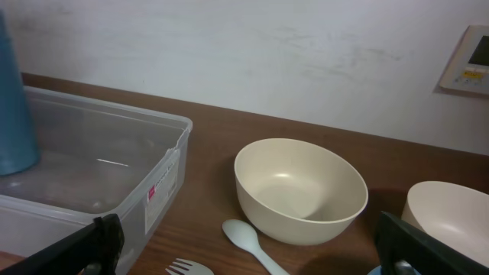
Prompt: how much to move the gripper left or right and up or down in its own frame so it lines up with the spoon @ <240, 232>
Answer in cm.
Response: 0.3 centimeters left; 15.4 centimeters down

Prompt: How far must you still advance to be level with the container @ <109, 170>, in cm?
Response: 24.1 centimeters

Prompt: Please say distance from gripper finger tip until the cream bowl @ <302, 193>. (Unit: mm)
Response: 301 millimeters

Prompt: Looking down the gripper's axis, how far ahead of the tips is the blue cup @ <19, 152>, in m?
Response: 0.223 meters

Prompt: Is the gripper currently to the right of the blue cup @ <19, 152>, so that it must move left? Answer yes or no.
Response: yes

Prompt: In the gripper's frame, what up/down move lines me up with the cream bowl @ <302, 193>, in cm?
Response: 16.4 centimeters down

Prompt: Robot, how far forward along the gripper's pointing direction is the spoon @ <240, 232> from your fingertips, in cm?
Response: 14.8 centimeters

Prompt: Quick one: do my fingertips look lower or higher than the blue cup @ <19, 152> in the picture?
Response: lower

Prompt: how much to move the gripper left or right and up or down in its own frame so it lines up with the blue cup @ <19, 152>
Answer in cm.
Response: 30.7 centimeters left; 8.8 centimeters down

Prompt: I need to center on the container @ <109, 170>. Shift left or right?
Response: left

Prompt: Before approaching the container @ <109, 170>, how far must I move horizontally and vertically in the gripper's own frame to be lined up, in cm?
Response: 20.0 centimeters left; 12.8 centimeters down

